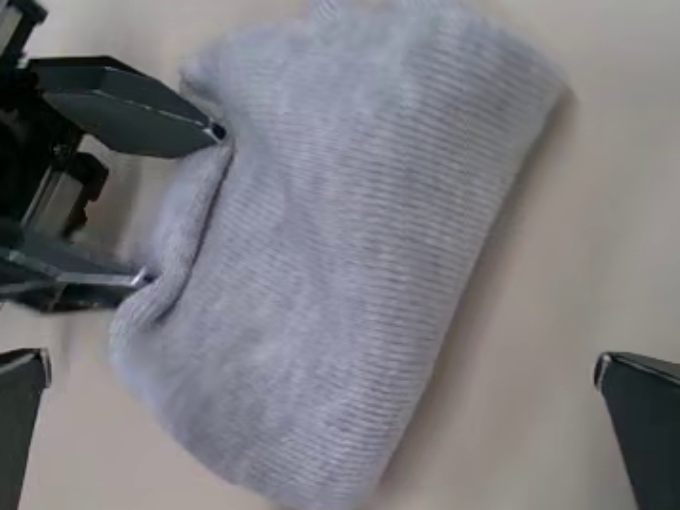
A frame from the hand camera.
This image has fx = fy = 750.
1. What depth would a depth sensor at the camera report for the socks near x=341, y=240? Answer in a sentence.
The socks near x=341, y=240 sit about 13.1 centimeters away.
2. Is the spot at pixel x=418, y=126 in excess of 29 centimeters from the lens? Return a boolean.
false
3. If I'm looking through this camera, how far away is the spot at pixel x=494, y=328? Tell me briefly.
13.0 centimeters.
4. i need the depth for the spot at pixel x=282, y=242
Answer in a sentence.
Its depth is about 15.5 centimeters.
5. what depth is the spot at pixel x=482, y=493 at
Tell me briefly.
Close to 12.2 centimeters.
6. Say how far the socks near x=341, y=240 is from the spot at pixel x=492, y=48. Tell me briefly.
Best guess: 4.0 centimeters.
